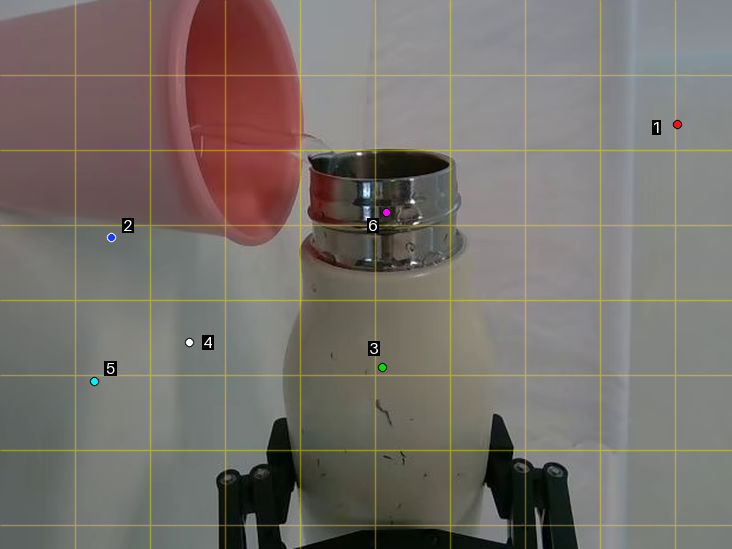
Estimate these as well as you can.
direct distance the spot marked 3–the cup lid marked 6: 4.0 centimetres
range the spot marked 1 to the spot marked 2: 64.5 centimetres
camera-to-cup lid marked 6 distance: 11.2 centimetres
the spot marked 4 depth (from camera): 23.4 centimetres
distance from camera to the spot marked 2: 18.2 centimetres
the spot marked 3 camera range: 12.1 centimetres
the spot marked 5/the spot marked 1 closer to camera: The spot marked 5
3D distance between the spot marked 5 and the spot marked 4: 6.1 centimetres
